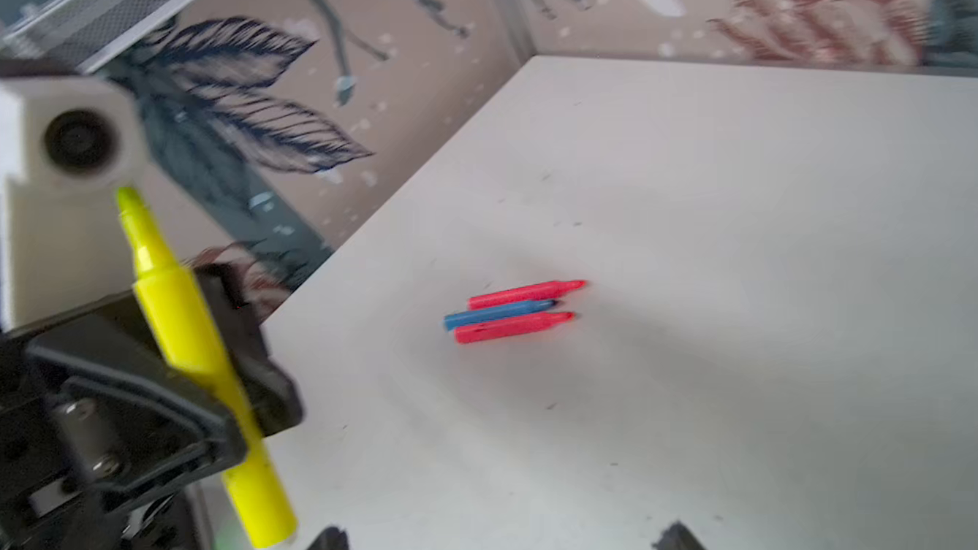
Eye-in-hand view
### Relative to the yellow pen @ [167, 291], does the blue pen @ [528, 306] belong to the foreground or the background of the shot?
the background

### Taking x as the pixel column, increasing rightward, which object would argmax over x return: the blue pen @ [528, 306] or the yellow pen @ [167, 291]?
the blue pen

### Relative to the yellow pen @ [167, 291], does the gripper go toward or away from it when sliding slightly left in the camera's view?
toward

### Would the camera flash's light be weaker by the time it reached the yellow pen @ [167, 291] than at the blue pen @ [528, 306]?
no

